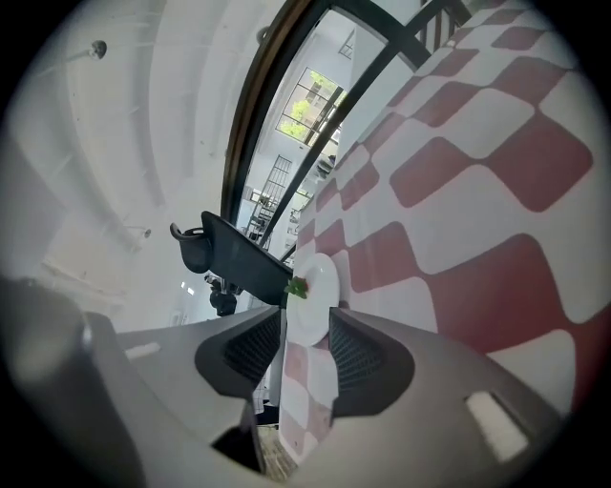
The range from the camera to point [438, 242] is 0.101 meters.
Relative to the camera, point [413, 308] sits at a depth of 0.103 meters.
The distance between the lens and point [219, 293] is 2.178 meters.
The depth gap between point [303, 278] and the farther point [246, 260] is 0.281 meters.
Measured in 3D, the distance from point [219, 293] to point [413, 308] is 2.739 meters.
The camera sees point [194, 254] at a depth of 0.616 meters.
